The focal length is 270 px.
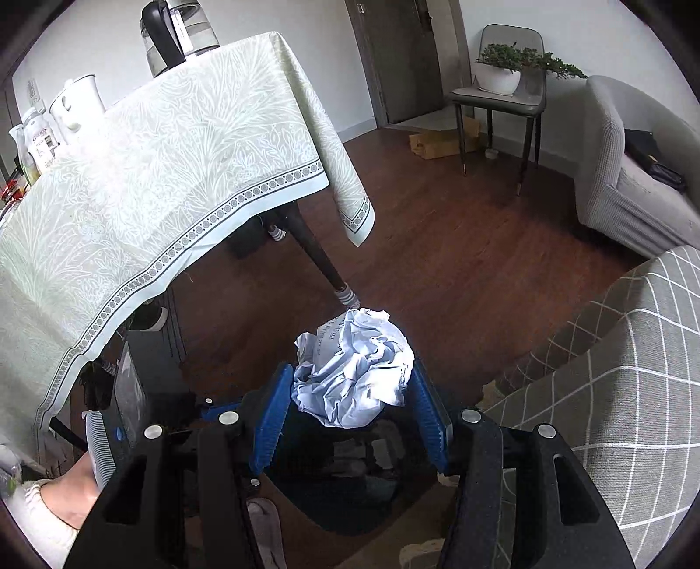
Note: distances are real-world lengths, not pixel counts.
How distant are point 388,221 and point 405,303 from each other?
41.3 cm

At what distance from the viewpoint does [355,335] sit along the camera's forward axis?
116mm

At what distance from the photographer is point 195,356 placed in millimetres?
831

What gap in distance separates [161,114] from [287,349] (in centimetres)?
67.7

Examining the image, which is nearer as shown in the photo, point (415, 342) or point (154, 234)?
point (154, 234)

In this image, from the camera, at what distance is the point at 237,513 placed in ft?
0.13

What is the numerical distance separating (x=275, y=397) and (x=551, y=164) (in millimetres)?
1694

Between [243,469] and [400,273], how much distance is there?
823 mm

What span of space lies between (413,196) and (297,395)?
115.6 centimetres

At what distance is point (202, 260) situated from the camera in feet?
3.97

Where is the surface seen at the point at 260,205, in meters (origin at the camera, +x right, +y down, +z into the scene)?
(-0.144, -0.145, 0.401)

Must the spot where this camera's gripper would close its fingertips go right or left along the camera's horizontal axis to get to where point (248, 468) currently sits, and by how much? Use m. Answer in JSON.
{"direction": "left", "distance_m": 0.030}

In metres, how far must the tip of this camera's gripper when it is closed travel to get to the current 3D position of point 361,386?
0.03

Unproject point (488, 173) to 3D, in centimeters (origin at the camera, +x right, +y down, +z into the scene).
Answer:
(70.6, -61.5, 113.3)

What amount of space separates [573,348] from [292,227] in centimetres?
56.1

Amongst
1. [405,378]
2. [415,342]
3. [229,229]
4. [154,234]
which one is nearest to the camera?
[405,378]

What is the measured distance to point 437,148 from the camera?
1285 mm

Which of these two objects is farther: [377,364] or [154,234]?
[154,234]

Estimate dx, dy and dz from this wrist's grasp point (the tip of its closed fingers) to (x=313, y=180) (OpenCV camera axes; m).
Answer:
(-0.058, -0.219, 0.267)

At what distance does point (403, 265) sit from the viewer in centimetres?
87.3

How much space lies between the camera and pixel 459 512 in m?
0.04

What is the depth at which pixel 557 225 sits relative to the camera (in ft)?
2.68

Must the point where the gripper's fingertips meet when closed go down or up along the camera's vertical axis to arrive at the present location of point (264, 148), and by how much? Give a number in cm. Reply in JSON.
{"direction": "up", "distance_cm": 25.5}

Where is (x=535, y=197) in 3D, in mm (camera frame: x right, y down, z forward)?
(850, -446, 950)

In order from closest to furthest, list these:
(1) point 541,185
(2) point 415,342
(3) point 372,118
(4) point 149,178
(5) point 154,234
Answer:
(4) point 149,178
(5) point 154,234
(2) point 415,342
(1) point 541,185
(3) point 372,118

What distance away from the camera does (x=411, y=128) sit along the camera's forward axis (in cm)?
173.7

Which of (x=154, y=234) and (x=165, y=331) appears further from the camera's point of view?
(x=165, y=331)
